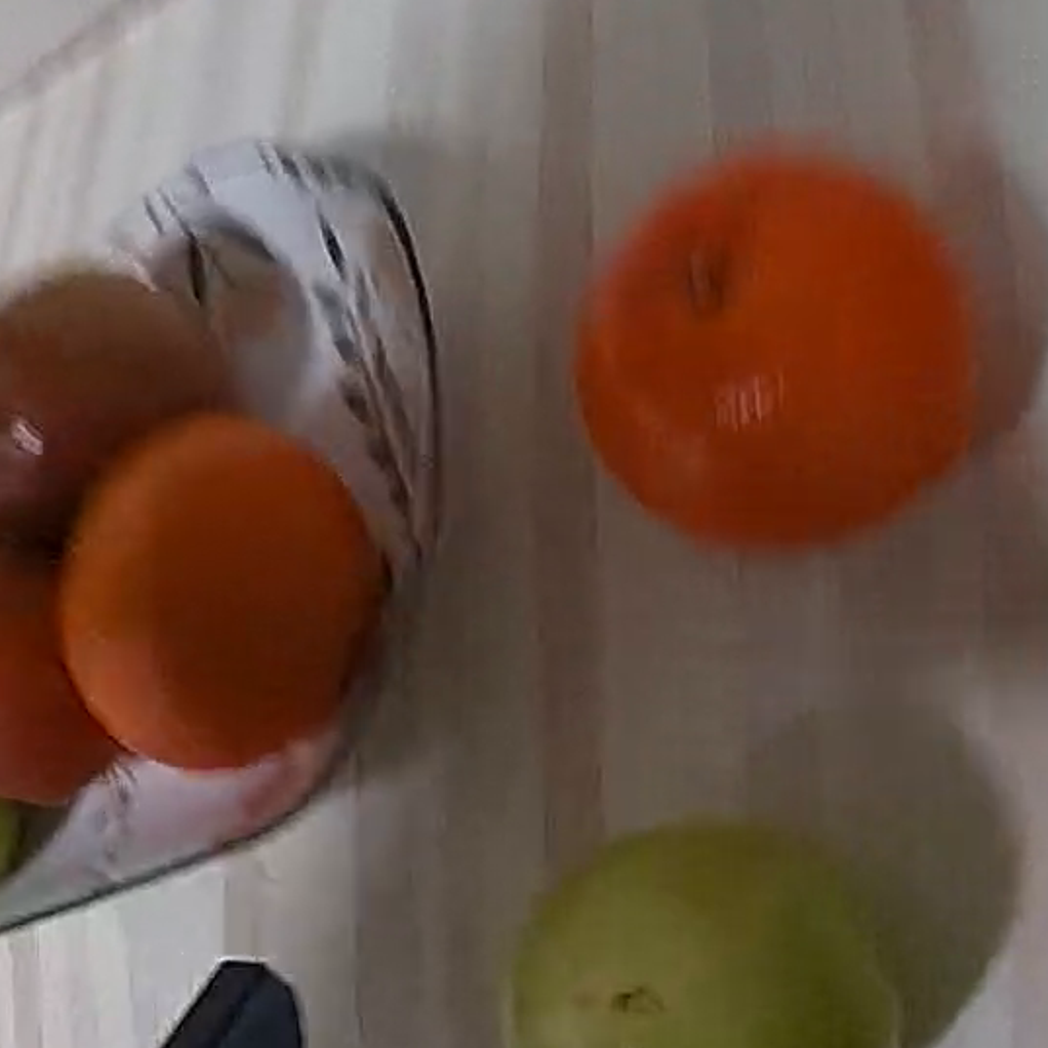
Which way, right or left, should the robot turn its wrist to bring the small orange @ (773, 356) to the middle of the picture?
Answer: right
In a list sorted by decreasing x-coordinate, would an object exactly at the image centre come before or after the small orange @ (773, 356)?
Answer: after
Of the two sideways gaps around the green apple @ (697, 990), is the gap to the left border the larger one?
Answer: yes
